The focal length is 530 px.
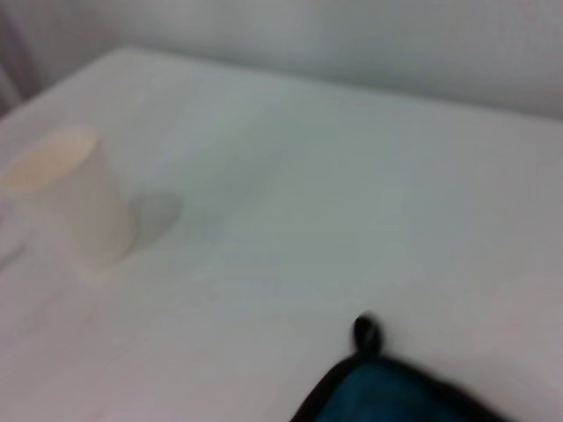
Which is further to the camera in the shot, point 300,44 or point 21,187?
point 300,44

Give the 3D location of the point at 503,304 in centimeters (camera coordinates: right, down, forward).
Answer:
(11.7, 5.0, 29.1)

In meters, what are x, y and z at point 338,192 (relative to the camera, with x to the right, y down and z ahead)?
(0.037, -0.014, 0.388)

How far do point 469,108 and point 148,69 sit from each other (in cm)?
38.3

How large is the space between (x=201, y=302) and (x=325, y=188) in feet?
0.408

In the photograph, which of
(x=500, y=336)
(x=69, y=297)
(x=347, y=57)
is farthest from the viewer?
(x=347, y=57)

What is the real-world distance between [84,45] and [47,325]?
22.80 inches

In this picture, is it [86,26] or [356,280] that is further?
[86,26]

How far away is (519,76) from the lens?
42.5cm

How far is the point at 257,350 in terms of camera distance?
305 mm

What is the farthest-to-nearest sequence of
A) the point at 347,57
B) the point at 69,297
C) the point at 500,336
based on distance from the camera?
the point at 347,57 > the point at 69,297 > the point at 500,336

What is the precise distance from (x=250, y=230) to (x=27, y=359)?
0.539 feet

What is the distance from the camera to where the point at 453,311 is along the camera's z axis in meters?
0.295

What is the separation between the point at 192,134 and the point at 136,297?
0.188m

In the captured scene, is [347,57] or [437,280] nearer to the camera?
[437,280]

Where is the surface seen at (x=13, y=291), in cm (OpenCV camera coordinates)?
(-20.2, 5.8, 39.7)

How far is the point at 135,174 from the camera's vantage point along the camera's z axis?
0.468 metres

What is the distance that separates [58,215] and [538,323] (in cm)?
29.1

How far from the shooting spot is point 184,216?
0.406 m

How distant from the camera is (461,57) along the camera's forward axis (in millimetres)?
444

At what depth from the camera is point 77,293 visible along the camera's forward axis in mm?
375

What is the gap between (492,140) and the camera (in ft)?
1.299

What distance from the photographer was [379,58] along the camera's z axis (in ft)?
1.618
